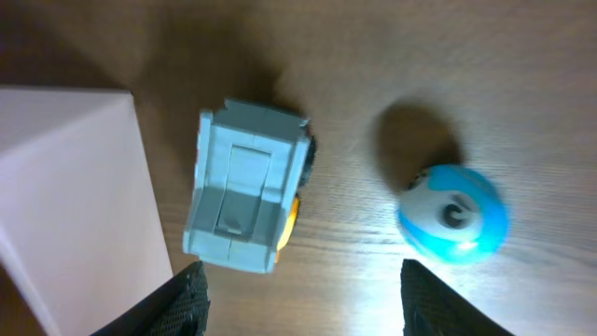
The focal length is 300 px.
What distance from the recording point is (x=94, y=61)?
0.599ft

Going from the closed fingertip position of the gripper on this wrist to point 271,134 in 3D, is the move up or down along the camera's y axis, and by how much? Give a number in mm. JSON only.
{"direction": "up", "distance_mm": 49}

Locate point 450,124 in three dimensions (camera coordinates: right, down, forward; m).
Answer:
(0.096, -0.026, 0.187)

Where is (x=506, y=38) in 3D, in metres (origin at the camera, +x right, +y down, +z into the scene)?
(0.115, -0.070, 0.163)

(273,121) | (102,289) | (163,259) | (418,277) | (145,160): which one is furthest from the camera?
(163,259)

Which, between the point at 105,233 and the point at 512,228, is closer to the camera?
the point at 105,233

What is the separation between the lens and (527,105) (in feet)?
0.587

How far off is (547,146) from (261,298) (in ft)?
0.800

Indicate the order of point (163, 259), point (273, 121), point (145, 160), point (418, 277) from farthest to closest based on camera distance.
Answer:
point (163, 259) > point (145, 160) > point (273, 121) > point (418, 277)

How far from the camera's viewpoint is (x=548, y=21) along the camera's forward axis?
0.520 ft

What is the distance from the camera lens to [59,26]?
175mm

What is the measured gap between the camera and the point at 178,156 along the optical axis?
0.686 ft

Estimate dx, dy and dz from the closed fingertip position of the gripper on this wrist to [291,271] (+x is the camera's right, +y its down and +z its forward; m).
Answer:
(-0.003, 0.052, 0.158)

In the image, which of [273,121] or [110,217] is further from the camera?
[110,217]

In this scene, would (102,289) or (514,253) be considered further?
(514,253)

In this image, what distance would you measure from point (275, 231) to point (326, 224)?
3.53 inches

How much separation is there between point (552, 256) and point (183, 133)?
28.8 cm

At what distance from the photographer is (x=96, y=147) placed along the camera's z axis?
6.33 inches

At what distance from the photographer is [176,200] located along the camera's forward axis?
0.742ft

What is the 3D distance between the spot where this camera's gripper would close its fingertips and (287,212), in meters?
0.053

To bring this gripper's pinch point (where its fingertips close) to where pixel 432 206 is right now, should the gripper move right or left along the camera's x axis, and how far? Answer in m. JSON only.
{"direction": "right", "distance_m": 0.073}

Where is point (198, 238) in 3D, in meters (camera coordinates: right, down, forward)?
(-0.046, 0.034, 0.143)

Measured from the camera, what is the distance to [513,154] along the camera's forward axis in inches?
7.62

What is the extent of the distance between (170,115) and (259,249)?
11.0 cm

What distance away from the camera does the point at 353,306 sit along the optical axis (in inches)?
10.55

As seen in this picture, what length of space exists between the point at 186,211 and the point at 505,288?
0.872 feet
